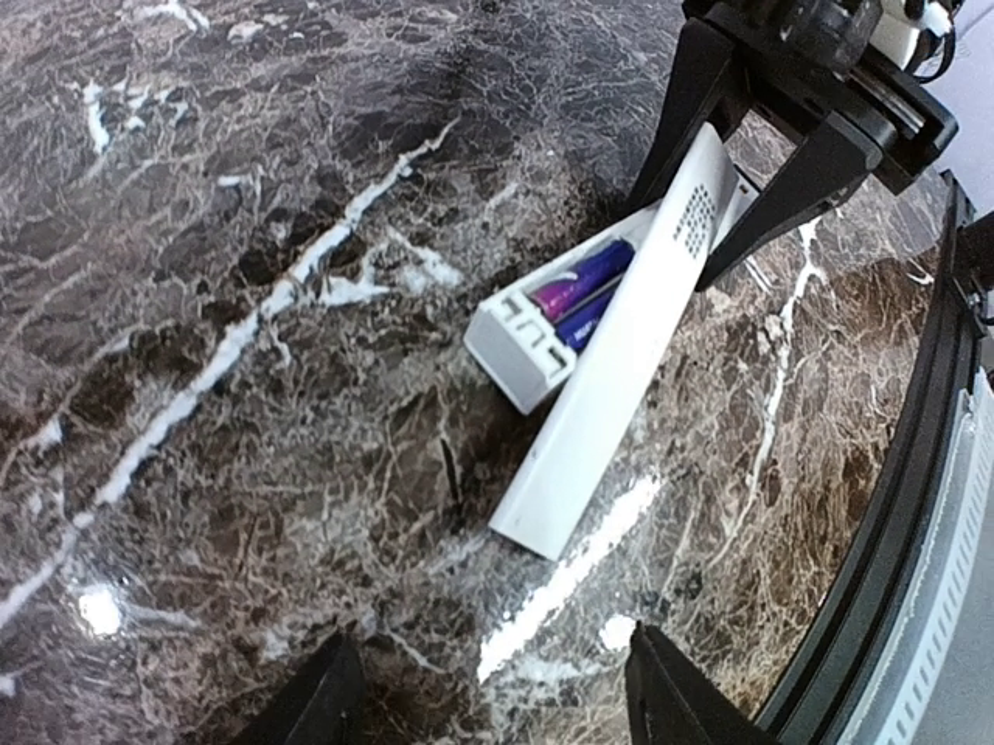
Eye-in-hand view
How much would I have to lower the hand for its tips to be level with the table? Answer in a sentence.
The drop is 4.2 centimeters.
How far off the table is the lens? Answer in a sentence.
It's 14.0 centimeters up.
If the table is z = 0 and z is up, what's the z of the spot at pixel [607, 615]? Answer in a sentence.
Its height is 0.0 centimeters.
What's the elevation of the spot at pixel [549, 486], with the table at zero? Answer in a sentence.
Its height is 1.6 centimeters.
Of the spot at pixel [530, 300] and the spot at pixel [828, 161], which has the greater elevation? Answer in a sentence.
It's the spot at pixel [828, 161].
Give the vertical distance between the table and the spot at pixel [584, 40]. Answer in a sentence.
Its height is 0.0 centimeters.
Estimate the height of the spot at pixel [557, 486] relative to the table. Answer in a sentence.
It's 1.5 centimeters up.
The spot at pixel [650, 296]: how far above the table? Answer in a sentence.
Its height is 3.0 centimeters.
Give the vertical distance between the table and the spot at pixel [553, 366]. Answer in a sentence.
It's 2.4 centimeters up.
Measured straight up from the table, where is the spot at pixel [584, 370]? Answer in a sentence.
Its height is 2.7 centimeters.
